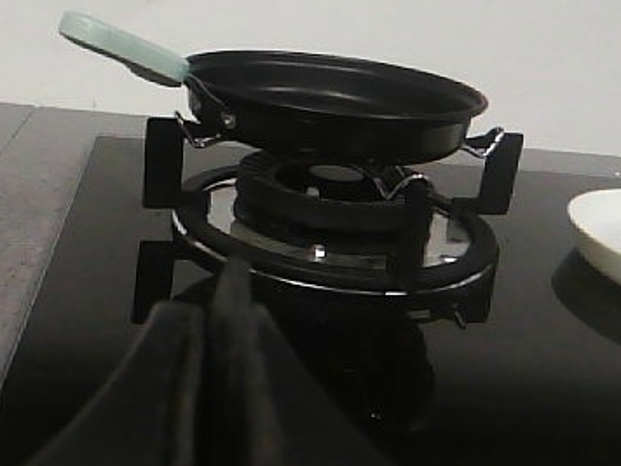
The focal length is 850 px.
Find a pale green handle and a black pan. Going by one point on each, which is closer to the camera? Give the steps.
Pale green handle: pixel (149, 60), depth ≈ 36.9 cm
Black pan: pixel (384, 102), depth ≈ 51.0 cm
Comparison: 36.9 < 51.0
Closer to the camera: pale green handle
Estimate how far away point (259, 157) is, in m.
0.472
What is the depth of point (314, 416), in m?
0.083
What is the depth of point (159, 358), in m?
0.096
